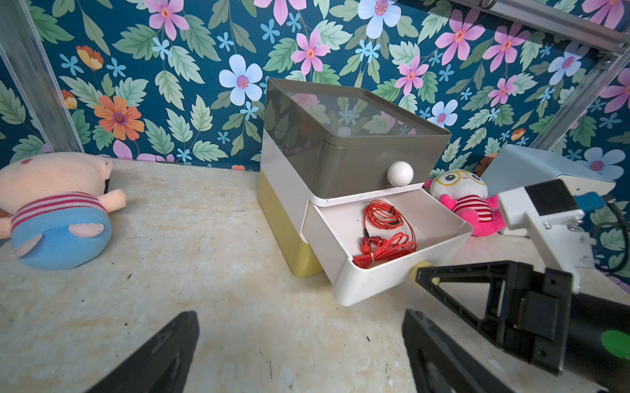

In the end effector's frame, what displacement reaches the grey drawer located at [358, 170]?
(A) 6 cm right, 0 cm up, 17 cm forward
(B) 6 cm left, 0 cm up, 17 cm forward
A
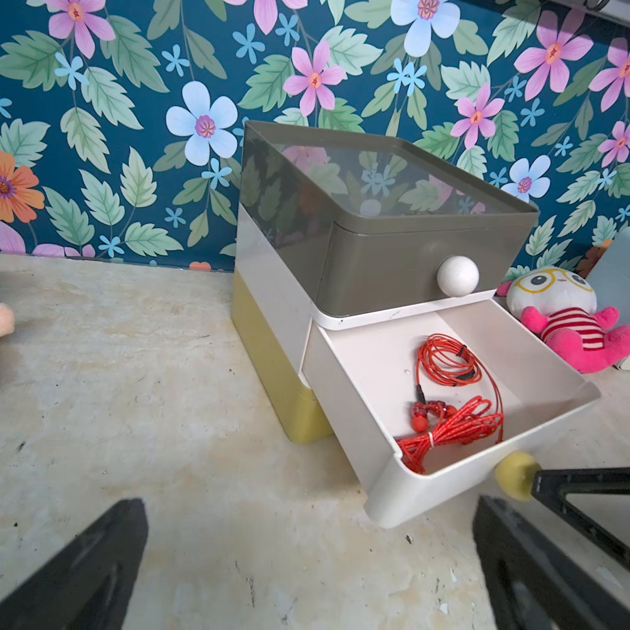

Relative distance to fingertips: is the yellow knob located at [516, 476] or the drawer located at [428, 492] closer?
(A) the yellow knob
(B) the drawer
B
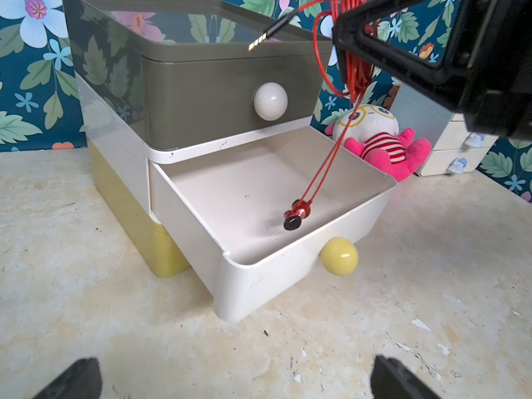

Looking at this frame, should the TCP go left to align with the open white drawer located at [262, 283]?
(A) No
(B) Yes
A
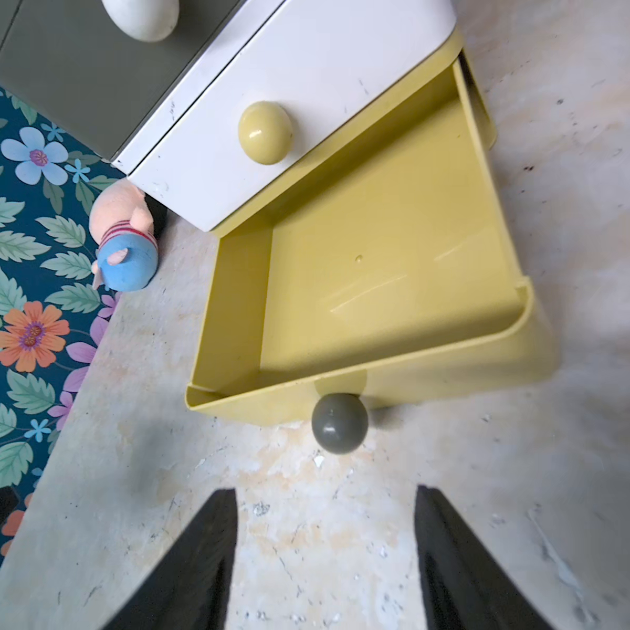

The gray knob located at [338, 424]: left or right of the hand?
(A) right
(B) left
A
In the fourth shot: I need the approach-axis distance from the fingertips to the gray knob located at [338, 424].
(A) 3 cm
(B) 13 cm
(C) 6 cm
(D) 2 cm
C
